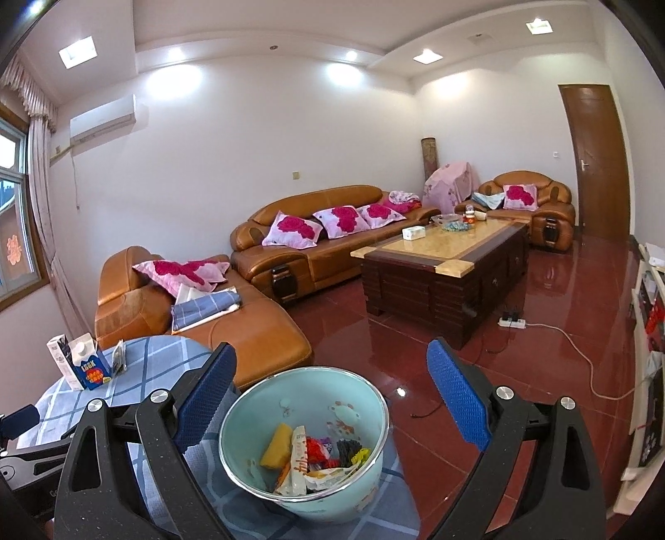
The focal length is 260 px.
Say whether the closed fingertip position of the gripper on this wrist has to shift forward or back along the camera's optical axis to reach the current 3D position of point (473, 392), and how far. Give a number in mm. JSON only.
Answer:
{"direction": "back", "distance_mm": 51}

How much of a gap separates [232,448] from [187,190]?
2690 mm

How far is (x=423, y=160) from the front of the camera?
4136mm

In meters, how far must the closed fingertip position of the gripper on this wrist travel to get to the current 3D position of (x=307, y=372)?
0.278

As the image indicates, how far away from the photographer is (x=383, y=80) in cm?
344.1

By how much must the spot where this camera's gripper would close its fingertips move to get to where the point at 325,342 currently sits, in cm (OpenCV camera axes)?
(-2.5, 39.0, 140.3)

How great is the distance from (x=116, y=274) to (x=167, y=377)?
4.250 ft

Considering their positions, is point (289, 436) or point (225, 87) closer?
point (289, 436)

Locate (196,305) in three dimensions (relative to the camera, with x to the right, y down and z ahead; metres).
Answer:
(-0.705, 0.173, 1.236)

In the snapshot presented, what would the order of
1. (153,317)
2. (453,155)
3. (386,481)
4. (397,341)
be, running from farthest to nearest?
(453,155) > (397,341) > (153,317) > (386,481)

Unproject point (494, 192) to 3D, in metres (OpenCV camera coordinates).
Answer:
(2.259, -1.096, 2.863)

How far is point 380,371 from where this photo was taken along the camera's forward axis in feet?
3.895

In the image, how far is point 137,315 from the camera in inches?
40.10

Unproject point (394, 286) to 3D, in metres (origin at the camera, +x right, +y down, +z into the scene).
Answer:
(0.374, 0.081, 1.445)

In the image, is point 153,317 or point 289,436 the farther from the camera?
point 153,317

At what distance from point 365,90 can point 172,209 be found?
10.837ft

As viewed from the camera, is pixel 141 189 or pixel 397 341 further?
pixel 141 189

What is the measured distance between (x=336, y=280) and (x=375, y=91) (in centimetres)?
332.8

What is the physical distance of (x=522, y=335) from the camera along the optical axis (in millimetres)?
1062

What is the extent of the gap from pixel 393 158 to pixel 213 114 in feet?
9.012

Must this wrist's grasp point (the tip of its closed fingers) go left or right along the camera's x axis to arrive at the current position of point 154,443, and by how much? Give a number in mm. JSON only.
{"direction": "left", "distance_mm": 56}

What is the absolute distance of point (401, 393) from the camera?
3.329ft

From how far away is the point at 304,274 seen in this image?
207.0 centimetres

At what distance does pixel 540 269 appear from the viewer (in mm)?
1665

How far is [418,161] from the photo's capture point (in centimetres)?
406.2

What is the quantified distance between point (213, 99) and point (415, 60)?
3.078 m

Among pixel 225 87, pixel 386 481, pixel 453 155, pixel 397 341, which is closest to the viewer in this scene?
pixel 386 481
